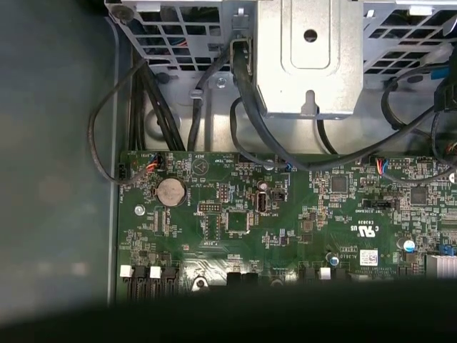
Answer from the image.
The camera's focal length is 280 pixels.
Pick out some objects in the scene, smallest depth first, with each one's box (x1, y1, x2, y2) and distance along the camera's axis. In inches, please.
1. silver metal bracket: [253, 0, 363, 119]; 5.0 in
2. black cable: [233, 49, 433, 171]; 5.5 in
3. silver metal bracket: [232, 7, 250, 30]; 5.8 in
4. silver metal bracket: [230, 37, 253, 76]; 5.8 in
5. black cable: [187, 46, 230, 151]; 7.2 in
6. black cable: [381, 64, 447, 141]; 7.7 in
7. black cable: [431, 112, 457, 169]; 7.7 in
8. green circuit board: [117, 152, 457, 299]; 8.2 in
9. black cable: [317, 120, 338, 154]; 8.3 in
10. black cable: [145, 67, 186, 151]; 8.6 in
11. black cable: [140, 65, 177, 151]; 8.6 in
12. silver metal bracket: [189, 89, 204, 100]; 8.7 in
13. black cable: [128, 74, 138, 151]; 8.8 in

